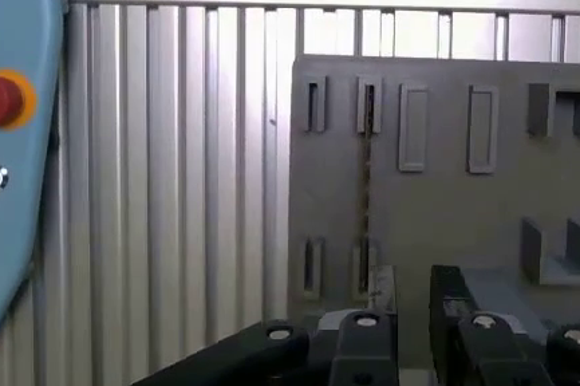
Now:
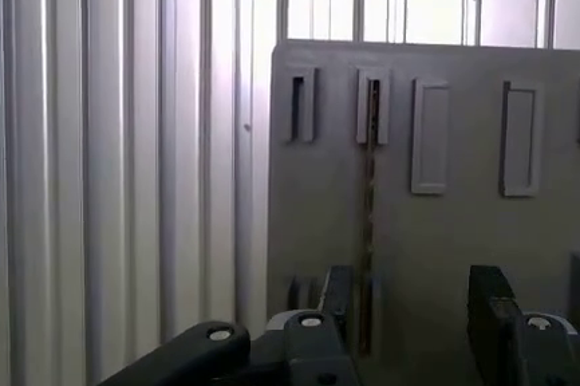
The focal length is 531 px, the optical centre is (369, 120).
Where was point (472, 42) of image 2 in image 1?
[445, 55]
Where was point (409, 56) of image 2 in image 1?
[396, 67]
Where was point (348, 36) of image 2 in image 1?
[350, 52]
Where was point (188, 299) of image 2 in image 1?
[227, 254]
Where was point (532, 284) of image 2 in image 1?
[492, 242]
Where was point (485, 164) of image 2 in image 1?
[455, 149]
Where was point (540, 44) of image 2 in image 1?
[498, 57]
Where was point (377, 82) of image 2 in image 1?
[372, 87]
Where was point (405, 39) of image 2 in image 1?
[393, 53]
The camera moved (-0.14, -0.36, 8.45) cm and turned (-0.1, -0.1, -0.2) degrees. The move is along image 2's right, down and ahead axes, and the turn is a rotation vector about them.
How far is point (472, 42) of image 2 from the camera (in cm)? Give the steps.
Same point in image 1: (445, 55)
Lens distortion: small
Corrected for the turn = (445, 55) rotated by (0.1, 0.1, 0.2) degrees = (446, 54)
Parallax in x = 446 - 472 = -26 px
Pixels from centre = 446 - 369 = 77 px
Depth = (focal length · move right - pixels from centre · move ahead) / parallax = (531 · (-0.14) - 77 · 8.45) / (-26) = (-74.34 - 650.65) / (-26) = -724.99 / (-26) = 27.9 cm
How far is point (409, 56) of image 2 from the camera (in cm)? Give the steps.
Same point in image 1: (396, 67)
Lens distortion: small
Corrected for the turn = (396, 67) rotated by (0.1, 0.1, 0.2) degrees = (397, 66)
Parallax in x = 397 - 409 = -12 px
Pixels from centre = 397 - 369 = 28 px
Depth = (focal length · move right - pixels from centre · move ahead) / parallax = (531 · (-0.14) - 28 · 8.45) / (-12) = (-74.34 - 236.6) / (-12) = -310.94 / (-12) = 25.9 cm
